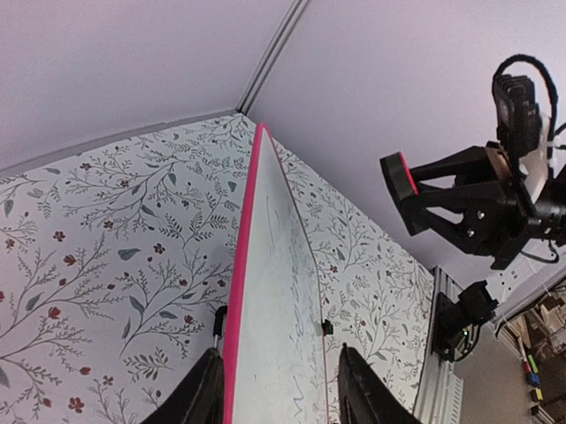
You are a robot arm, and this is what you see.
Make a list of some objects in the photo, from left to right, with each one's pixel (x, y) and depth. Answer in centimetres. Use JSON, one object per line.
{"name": "small black plastic part", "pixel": [220, 314], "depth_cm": 36.6}
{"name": "small black plastic part", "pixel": [327, 327], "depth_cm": 40.5}

